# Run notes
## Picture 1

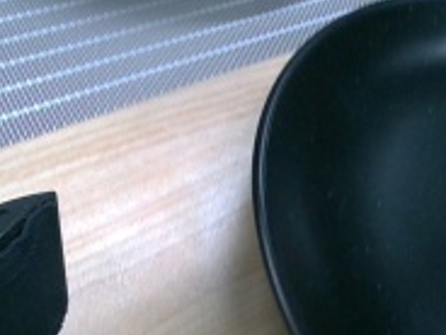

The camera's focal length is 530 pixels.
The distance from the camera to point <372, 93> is 7.4 inches.
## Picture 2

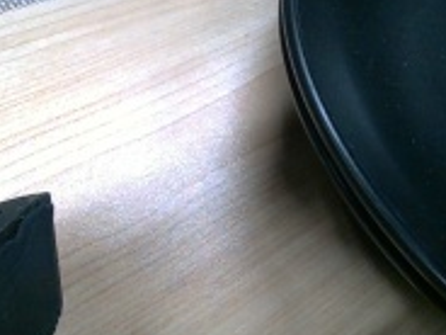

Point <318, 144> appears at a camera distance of 4.9 inches.
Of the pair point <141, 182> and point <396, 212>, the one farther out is point <141, 182>.
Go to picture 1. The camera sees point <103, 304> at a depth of 5.9 inches.
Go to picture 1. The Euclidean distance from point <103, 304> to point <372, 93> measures 4.6 inches.
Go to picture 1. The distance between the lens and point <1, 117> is 7.4 inches.
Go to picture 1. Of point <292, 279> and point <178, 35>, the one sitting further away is point <178, 35>.
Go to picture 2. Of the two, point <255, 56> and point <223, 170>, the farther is point <255, 56>.
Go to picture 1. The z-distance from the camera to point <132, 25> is 8.9 inches.
